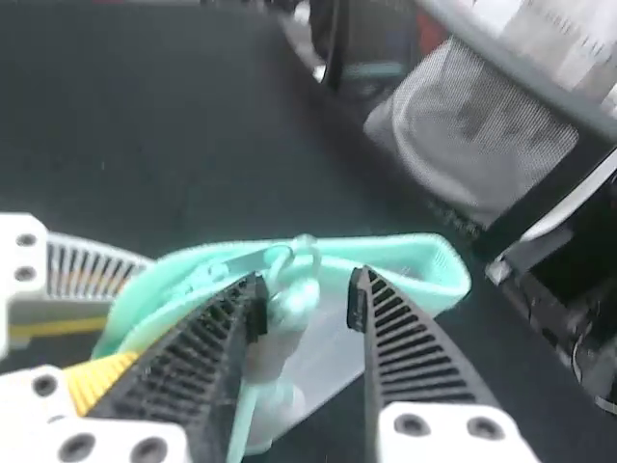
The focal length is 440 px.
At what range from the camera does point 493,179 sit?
2.086ft

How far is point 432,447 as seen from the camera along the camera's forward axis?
74 mm

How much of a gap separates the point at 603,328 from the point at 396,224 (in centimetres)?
162.1

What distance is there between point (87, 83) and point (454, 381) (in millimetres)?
505

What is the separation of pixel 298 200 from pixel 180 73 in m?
0.227

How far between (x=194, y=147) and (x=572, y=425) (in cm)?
45.7

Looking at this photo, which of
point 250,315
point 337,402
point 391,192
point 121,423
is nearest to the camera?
point 121,423

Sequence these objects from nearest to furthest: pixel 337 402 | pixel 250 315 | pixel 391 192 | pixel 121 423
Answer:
pixel 121 423
pixel 250 315
pixel 337 402
pixel 391 192

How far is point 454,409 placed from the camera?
0.080 meters

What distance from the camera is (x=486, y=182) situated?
646 millimetres

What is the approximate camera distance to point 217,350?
0.316 feet

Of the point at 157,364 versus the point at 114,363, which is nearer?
the point at 157,364

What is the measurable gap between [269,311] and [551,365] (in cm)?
42.1

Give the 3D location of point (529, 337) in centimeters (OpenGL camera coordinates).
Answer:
(23.5, -11.6, -45.5)

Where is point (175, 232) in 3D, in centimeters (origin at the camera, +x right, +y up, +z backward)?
(-11.4, -0.7, -39.3)

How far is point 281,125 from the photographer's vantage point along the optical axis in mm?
540

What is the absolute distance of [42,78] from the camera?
0.461 meters

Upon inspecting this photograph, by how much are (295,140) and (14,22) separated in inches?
13.77

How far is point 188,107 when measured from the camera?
506 mm

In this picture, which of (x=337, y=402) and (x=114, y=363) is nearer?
(x=114, y=363)

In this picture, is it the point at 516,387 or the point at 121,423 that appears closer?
the point at 121,423

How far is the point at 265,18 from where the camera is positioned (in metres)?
0.700

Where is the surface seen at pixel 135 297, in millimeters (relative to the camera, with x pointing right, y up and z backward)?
(-50, -22, -131)
